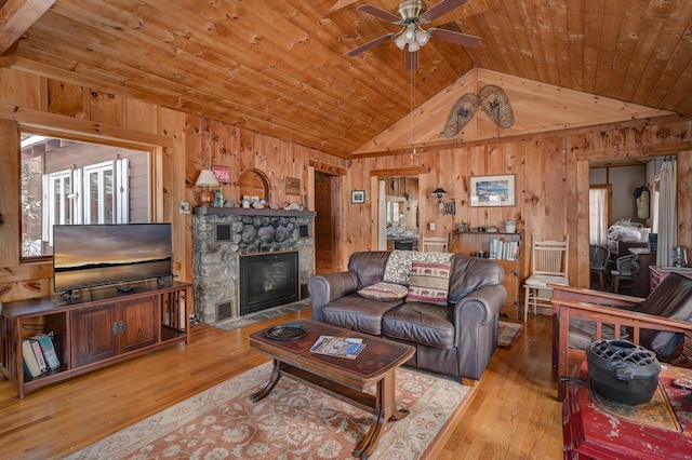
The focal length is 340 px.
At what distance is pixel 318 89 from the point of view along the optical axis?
4441mm

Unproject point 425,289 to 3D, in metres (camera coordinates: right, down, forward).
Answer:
(0.77, 0.58, 3.28)

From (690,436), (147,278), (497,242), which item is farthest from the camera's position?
(497,242)

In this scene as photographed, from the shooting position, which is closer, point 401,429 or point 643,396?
point 643,396

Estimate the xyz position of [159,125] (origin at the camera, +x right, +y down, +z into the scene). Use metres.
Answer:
(-2.10, -1.17, 3.83)

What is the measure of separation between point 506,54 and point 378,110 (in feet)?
6.38

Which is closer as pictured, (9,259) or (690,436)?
(690,436)

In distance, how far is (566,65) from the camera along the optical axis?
4078 mm

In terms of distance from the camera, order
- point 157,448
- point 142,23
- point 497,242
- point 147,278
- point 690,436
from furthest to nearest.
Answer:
point 497,242 → point 147,278 → point 142,23 → point 157,448 → point 690,436

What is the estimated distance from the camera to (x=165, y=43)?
3.04m

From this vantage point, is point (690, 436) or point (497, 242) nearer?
point (690, 436)

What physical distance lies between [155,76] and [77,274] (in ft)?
6.58

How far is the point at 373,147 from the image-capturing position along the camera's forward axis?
645 centimetres

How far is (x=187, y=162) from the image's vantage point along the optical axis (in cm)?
410

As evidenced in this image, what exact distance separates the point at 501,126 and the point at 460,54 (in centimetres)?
126

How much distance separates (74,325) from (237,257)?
77.9 inches

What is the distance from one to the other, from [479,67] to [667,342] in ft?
14.8

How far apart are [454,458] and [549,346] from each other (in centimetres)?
224

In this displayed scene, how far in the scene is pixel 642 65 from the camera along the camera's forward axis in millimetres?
3377

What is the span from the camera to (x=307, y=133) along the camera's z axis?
5430 mm

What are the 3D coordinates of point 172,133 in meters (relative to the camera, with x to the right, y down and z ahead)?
(-2.02, -1.12, 3.95)

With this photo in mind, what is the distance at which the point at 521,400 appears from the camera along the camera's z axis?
2.45m

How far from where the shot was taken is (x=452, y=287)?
3.29m
